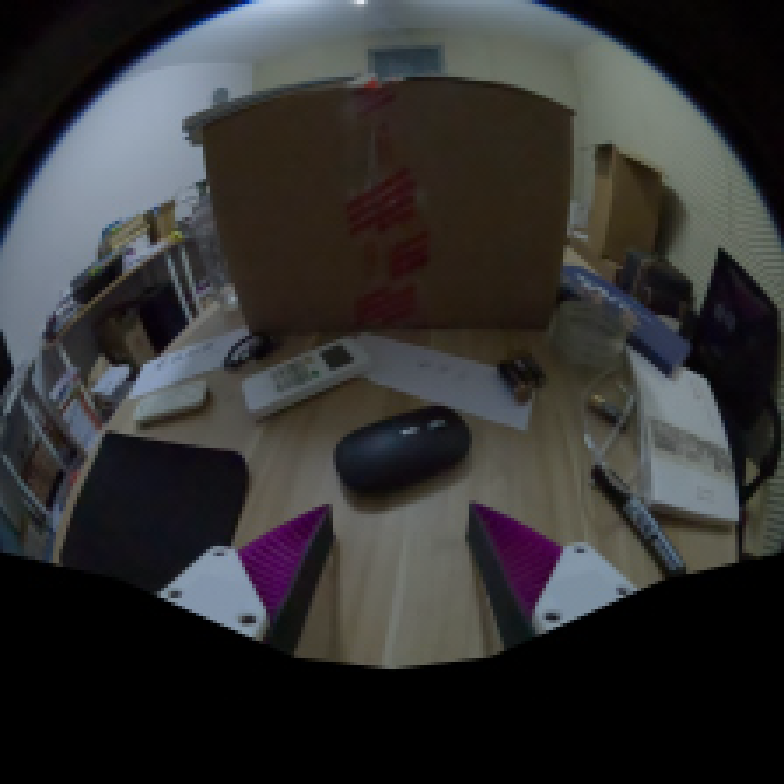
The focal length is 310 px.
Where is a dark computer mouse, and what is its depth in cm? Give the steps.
Location: (404, 449)
Edges: (338, 472), (467, 429)
Size in pixels = √((467 - 338)² + (472 - 429)²) = 136 px
True size ≈ 9.9 cm
Distance from the camera = focal length · true size / size in pixels = 310 · 9.9 / 136 = 22.6 cm
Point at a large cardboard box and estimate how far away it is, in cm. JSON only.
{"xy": [411, 201], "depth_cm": 26.0}
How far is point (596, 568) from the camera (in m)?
0.073
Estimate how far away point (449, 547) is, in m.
0.182
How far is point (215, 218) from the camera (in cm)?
26.7
